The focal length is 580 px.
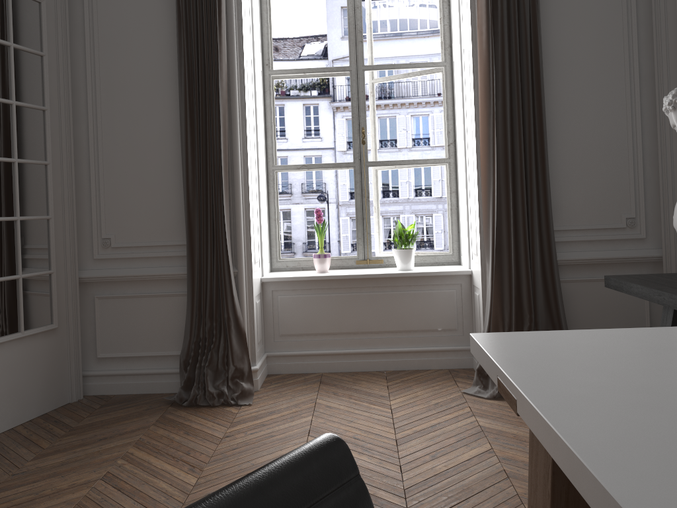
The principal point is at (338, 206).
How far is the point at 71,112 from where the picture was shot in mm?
3763

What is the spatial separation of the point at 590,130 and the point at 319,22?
444 centimetres

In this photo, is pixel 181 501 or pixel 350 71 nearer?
pixel 181 501

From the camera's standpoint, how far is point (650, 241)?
147 inches

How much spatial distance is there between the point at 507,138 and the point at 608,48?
92 cm

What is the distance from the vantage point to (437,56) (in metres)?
7.26

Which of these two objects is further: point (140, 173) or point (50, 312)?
point (140, 173)

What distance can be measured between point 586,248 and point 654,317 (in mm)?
611

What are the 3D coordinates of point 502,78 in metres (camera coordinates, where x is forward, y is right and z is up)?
(3.61, 1.02, 0.79)

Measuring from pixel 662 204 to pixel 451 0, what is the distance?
208 cm

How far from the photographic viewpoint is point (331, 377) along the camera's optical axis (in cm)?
401

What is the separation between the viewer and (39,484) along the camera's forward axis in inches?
101

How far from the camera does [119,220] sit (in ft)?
12.6

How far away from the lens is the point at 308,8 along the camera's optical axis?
7341mm

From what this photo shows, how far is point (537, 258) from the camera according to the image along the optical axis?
3.61 metres

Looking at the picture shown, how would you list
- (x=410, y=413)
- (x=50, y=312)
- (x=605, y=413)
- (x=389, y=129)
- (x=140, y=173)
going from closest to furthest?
(x=605, y=413), (x=410, y=413), (x=50, y=312), (x=140, y=173), (x=389, y=129)

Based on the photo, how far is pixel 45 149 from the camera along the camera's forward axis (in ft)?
11.7

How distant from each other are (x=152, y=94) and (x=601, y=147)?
293 cm

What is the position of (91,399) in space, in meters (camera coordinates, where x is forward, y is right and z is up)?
(3.74, -1.58, -1.23)

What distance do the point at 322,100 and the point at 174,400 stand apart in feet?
15.0

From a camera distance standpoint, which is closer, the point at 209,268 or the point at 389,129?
the point at 209,268

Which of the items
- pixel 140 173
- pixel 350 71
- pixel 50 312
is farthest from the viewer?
pixel 350 71

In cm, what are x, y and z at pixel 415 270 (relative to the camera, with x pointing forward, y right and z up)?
(420, 55, -46)
